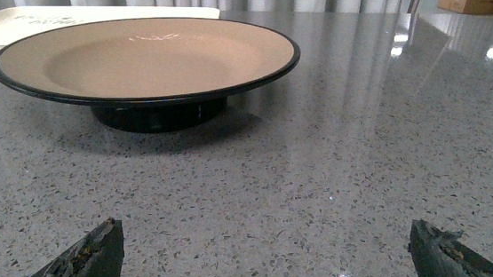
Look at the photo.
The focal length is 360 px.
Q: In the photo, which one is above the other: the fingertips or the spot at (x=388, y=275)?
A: the fingertips
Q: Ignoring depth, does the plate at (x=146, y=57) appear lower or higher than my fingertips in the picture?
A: higher
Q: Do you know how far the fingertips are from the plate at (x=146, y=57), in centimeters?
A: 27.8
